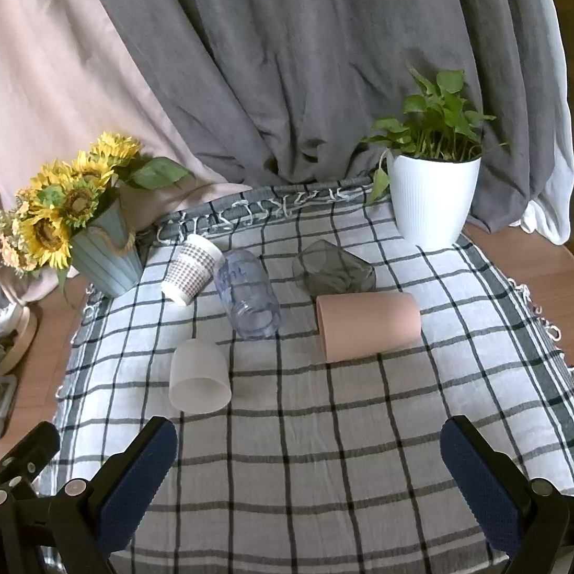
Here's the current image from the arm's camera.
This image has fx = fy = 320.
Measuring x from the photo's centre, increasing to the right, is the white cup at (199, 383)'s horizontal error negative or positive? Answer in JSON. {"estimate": "negative"}
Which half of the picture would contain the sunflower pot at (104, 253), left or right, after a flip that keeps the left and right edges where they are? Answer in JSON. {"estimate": "left"}
